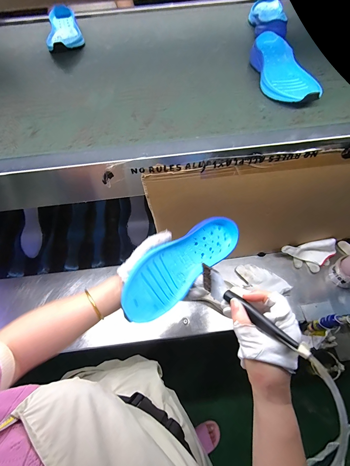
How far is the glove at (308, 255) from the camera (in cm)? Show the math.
Opposite edges: (281, 251), (336, 242)
True size: about 17.4 cm
Apparent size = sqrt((336 - 281)^2 + (251 - 242)^2) = 56 px
Focal length: about 230 px
Depth = focal length * true size / apparent size = 230 * 17.4 / 56 = 71.5 cm
